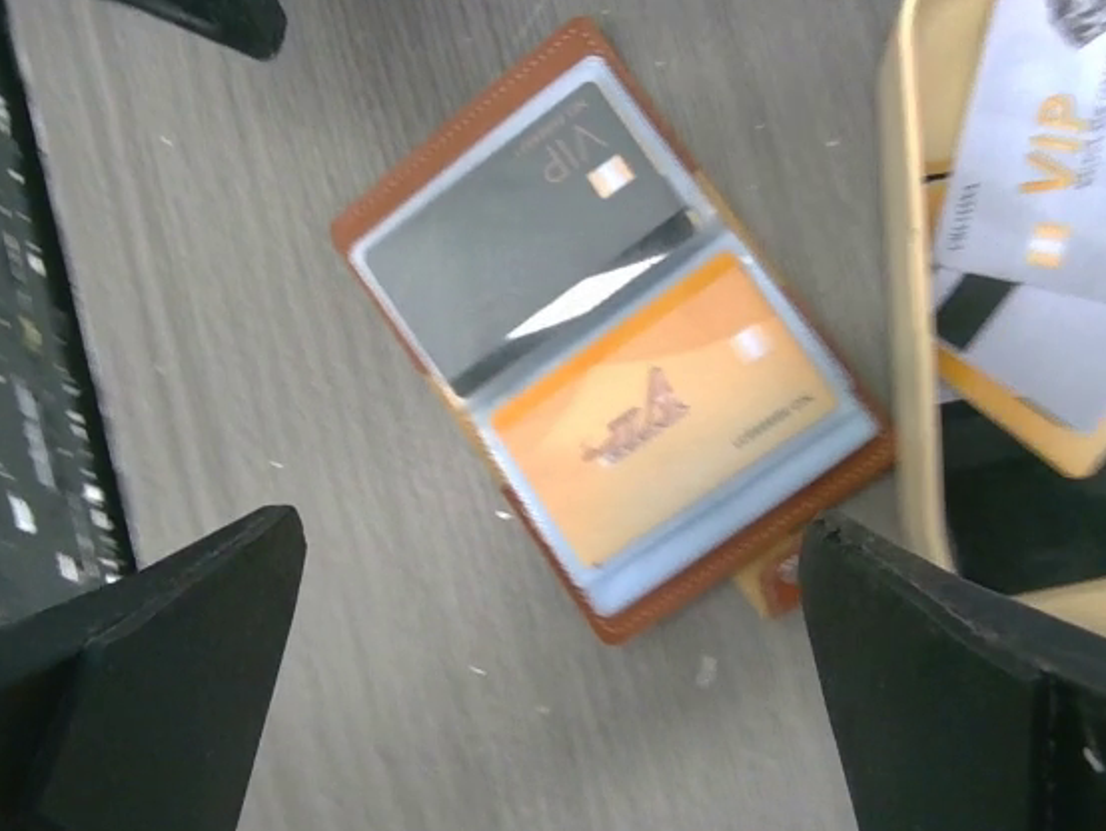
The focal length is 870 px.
Question: If this photo were rotated 90 degrees counterclockwise, would the grey card at pixel 526,228 end up above or below the gold card at pixel 697,384?
Answer: below

Question: If the grey card at pixel 526,228 tows the gold card at pixel 697,384 behind it, which way is the pair heading in the image, right or left?
Answer: left

